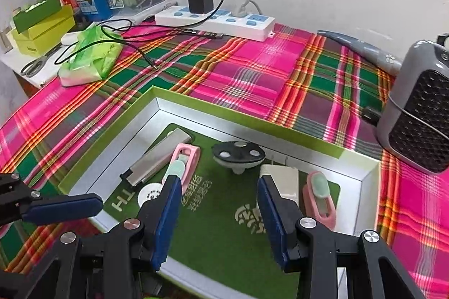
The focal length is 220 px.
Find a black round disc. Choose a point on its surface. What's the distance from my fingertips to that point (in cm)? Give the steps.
Where the fingertips would meet: pixel (219, 186), depth ≈ 12.9 cm
Black round disc: pixel (239, 154), depth ≈ 18.3 cm
Ahead = object depth - fingertip depth = 18.3 - 12.9 = 5.4 cm
Right of the fingertips ≈ 1.7 cm
Down from the fingertips ≈ -1.3 cm
Distance = √(ahead² + right² + down²) = √(5.4² + 1.7² + (-1.3)²) = 5.8 cm
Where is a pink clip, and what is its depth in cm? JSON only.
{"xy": [185, 161], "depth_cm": 18.4}
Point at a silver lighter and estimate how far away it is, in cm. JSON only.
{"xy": [156, 160], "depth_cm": 19.5}
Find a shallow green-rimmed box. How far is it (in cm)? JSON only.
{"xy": [359, 172], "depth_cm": 16.9}
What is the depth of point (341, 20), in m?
0.45
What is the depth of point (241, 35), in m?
0.38
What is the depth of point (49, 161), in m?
0.21
